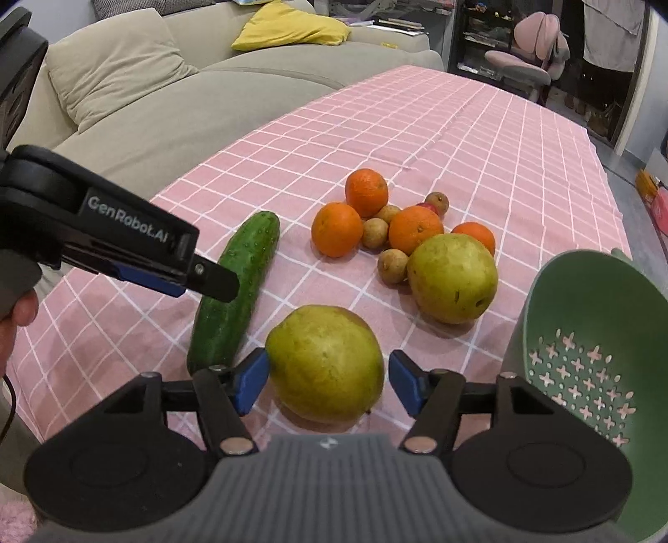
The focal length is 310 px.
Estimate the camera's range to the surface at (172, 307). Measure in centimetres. 23.4
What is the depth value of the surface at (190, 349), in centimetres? 16.3
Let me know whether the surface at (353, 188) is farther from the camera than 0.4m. no
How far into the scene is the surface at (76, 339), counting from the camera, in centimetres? 21.1
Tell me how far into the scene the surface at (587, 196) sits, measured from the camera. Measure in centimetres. 35.6
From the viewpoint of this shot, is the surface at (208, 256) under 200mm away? no
